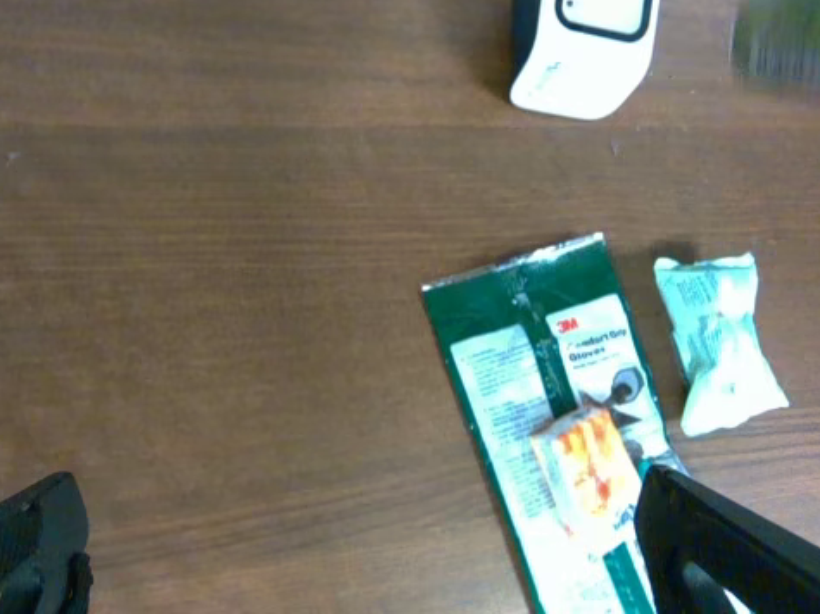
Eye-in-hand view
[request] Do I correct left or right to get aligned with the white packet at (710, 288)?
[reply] right
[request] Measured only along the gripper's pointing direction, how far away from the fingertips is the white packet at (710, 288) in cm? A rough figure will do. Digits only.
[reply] 28
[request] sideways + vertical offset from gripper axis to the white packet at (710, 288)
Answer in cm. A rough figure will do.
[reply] 24 to the right; 9 down
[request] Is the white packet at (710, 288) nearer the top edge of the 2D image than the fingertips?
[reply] yes
